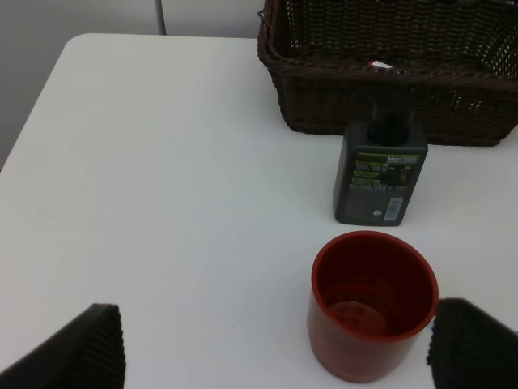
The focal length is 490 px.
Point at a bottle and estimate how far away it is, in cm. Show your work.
Location: (384, 150)
Edges: (341, 151), (421, 167)
Apparent span = √((421 - 341)² + (167 - 151)²) = 82 px
Real span ≈ 6.6 cm
Depth = focal length · real span / apparent span = 490 · 6.6 / 82 = 39.4 cm
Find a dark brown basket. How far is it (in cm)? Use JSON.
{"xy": [450, 50], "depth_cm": 62.5}
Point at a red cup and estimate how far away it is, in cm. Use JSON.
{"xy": [375, 297], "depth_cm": 40.4}
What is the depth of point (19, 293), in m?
0.42
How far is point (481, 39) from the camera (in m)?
0.60
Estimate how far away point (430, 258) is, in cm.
44.8
